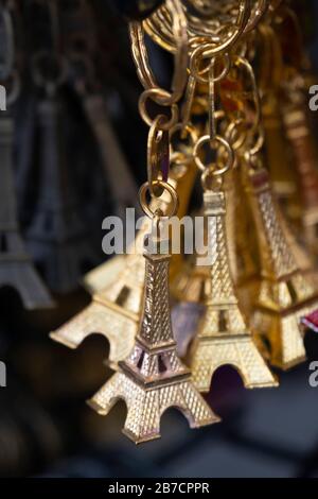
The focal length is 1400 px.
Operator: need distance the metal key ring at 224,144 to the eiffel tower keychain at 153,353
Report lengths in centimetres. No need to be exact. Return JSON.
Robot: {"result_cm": 4}
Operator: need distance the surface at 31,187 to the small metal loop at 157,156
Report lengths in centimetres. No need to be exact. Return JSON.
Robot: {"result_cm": 11}
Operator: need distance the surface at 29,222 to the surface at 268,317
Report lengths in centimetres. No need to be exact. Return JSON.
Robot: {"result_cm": 10}
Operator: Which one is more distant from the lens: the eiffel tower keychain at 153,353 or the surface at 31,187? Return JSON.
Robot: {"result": "surface at 31,187"}
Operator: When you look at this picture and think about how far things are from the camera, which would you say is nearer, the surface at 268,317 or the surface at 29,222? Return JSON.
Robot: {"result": "surface at 268,317"}
